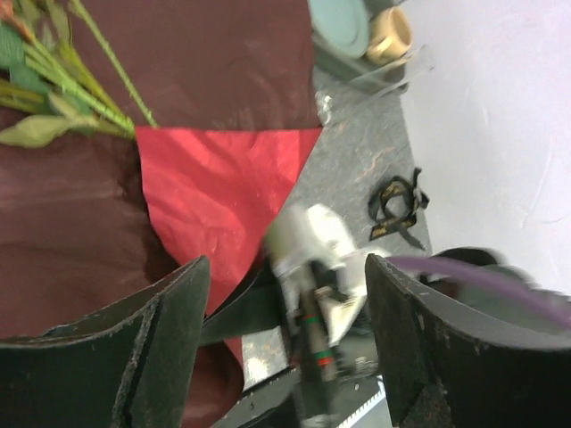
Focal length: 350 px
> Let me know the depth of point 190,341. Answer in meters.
0.117 meters.
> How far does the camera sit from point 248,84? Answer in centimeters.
52.7 centimeters.
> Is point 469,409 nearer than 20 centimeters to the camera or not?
Yes.
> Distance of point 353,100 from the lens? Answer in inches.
28.3 inches.
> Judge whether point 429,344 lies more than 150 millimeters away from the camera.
No.
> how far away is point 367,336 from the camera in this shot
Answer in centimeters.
23.3 centimeters.
